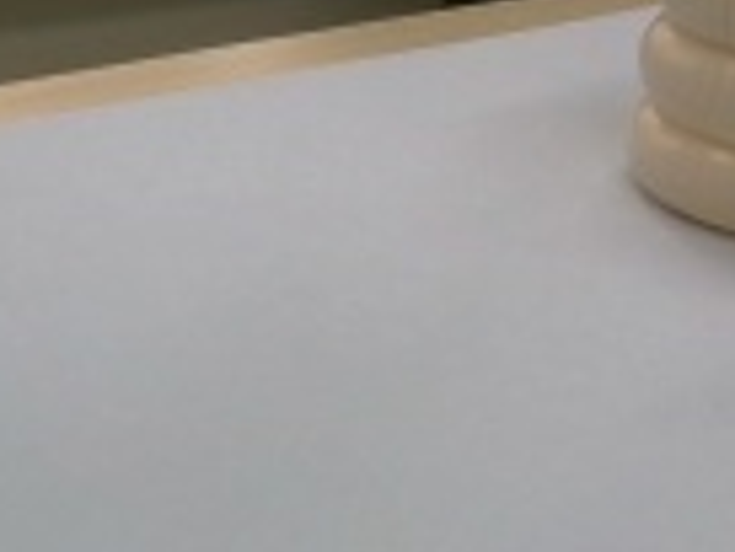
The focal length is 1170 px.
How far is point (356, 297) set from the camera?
368 millimetres

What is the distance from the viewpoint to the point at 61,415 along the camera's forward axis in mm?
305

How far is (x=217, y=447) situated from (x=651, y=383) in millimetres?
125

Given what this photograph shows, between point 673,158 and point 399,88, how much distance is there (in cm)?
15.6

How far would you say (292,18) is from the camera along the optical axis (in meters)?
1.862

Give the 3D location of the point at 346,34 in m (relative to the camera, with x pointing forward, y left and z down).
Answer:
(0.672, 0.013, -0.139)

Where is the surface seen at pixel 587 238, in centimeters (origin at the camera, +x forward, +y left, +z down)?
(41.3, -7.7, -1.3)

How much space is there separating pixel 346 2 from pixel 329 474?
1.697m

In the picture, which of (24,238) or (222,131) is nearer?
(24,238)

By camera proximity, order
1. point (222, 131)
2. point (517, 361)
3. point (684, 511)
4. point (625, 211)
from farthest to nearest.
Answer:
point (222, 131) → point (625, 211) → point (517, 361) → point (684, 511)

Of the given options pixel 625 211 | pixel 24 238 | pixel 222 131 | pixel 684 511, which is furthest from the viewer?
pixel 222 131

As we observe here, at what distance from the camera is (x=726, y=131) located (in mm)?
401

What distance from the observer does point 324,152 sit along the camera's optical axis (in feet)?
1.539

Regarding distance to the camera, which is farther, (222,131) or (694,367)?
(222,131)

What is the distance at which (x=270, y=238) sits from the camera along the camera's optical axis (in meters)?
0.401

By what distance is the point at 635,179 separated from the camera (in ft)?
1.501

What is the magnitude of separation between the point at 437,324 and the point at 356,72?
0.227 metres

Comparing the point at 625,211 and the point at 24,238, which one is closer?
the point at 24,238

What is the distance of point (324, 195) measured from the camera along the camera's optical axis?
1.418ft

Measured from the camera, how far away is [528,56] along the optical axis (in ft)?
1.919

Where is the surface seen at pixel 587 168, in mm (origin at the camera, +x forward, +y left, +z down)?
(467, -87, -43)

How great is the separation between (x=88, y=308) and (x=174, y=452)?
0.079m

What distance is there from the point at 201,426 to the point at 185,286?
0.074 m
